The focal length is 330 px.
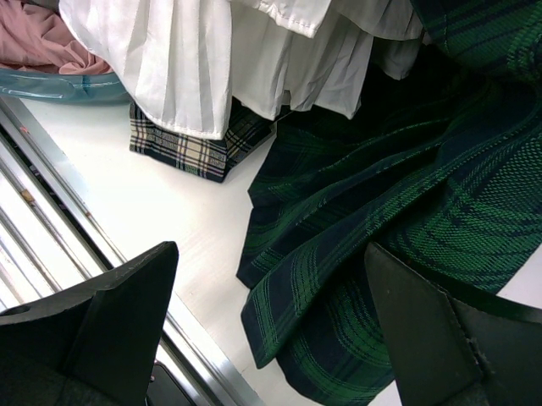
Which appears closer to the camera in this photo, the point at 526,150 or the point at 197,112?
the point at 526,150

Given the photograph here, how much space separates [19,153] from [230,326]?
0.31 meters

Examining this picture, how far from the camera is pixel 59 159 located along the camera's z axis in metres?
0.38

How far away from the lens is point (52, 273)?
1.121ft

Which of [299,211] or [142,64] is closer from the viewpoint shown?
[142,64]

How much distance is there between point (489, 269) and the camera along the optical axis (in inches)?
4.43

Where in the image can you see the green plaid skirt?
[380,194]

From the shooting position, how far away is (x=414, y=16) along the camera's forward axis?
0.833 ft

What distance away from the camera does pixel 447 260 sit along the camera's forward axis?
11.7 centimetres

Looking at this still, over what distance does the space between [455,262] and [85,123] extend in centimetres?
42.3

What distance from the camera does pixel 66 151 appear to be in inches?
15.08

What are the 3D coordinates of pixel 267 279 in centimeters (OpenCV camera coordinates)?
(-0.6, 5.7, 26.0)

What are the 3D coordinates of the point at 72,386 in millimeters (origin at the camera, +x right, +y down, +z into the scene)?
(-45, 40, 73)

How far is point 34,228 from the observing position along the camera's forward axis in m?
0.35

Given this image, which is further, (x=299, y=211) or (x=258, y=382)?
(x=258, y=382)

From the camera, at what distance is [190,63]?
0.621ft

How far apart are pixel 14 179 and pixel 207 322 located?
0.27 m

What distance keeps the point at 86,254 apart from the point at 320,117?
0.30 m
